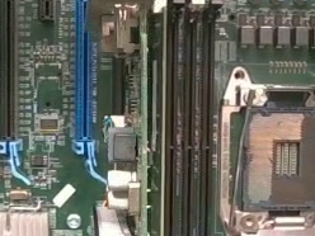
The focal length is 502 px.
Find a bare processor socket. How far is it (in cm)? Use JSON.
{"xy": [286, 154], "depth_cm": 28.5}
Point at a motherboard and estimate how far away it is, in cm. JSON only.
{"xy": [53, 124], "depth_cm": 27.5}
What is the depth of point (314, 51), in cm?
28.3
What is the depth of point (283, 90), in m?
0.278
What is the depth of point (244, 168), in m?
0.282
